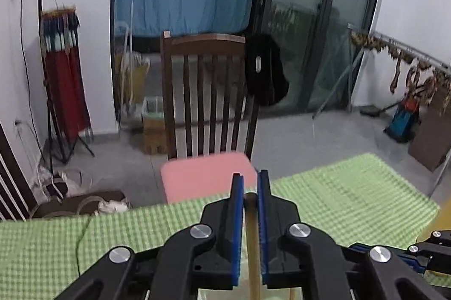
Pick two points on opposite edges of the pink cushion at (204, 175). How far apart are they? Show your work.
Actual size ≈ 38.5 cm
Opposite edges: (162, 182), (254, 168)
Size in pixels = √((254 - 162)² + (182 - 168)²) = 93 px
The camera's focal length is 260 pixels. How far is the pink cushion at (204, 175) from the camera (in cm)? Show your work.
Depth = focal length × actual size / size in pixels = 260 × 38.5 / 93 = 107.6 cm
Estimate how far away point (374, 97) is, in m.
2.856
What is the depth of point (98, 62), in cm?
142.3
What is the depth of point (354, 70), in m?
2.607
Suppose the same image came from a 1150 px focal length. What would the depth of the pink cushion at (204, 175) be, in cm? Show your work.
Depth = focal length × actual size / size in pixels = 1150 × 38.5 / 93 = 476.1 cm
